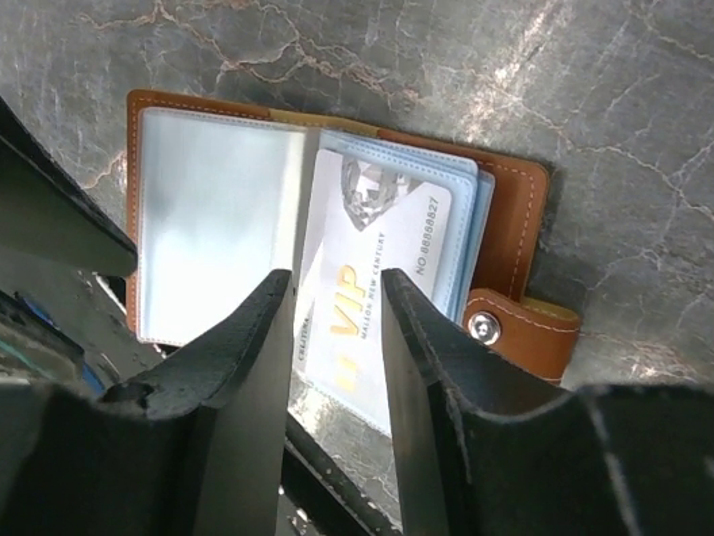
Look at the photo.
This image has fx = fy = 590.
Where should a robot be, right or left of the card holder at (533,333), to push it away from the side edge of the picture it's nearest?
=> right
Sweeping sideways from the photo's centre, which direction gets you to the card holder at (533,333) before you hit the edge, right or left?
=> right
